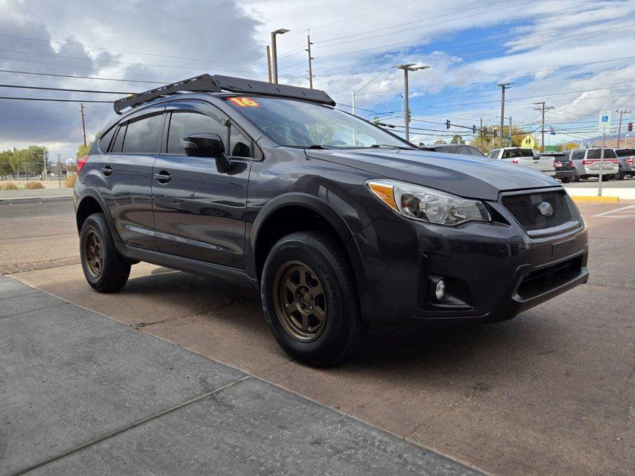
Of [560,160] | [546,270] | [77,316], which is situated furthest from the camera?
[560,160]

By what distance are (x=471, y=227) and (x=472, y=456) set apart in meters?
1.06

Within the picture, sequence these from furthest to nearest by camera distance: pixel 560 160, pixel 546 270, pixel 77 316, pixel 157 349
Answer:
pixel 560 160, pixel 77 316, pixel 157 349, pixel 546 270

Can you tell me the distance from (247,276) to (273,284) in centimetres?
32

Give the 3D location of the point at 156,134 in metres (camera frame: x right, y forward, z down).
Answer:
(-1.32, 4.47, -0.85)

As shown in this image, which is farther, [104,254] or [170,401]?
[104,254]

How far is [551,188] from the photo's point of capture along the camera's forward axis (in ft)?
10.8

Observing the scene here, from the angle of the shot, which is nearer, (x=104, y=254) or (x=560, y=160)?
(x=104, y=254)

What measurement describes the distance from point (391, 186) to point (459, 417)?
3.87 ft

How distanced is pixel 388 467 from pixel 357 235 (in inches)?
45.7

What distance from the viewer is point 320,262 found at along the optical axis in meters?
2.99

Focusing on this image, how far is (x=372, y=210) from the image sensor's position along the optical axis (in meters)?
2.85

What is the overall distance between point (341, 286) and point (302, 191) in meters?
0.61

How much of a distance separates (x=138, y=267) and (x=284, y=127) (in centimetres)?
355

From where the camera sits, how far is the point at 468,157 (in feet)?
12.2

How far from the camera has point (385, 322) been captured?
9.45ft

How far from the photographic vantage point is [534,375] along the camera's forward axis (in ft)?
10.1

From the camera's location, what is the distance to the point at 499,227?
2.75 meters

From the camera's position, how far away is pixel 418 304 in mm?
2768

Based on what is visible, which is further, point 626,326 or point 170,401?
point 626,326

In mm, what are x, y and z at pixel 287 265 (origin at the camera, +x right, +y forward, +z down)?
(-178, 3216, 158)

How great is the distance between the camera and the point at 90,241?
17.3 ft

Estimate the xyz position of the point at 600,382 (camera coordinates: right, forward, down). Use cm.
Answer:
(154, 297, 78)
